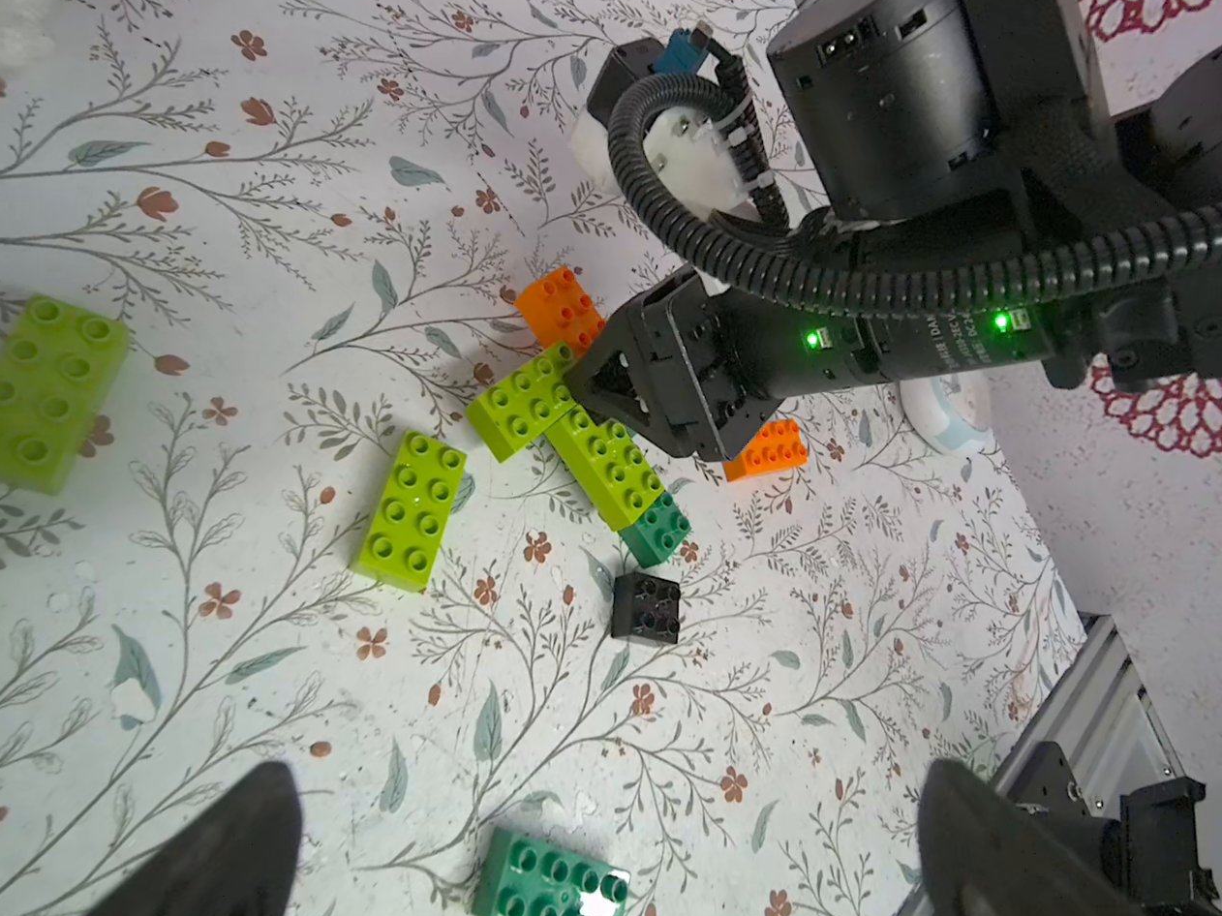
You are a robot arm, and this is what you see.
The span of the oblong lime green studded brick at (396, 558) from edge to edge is 0.03 m.
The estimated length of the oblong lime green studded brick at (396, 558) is 0.07 m.
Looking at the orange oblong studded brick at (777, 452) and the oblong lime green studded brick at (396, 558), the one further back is the orange oblong studded brick.
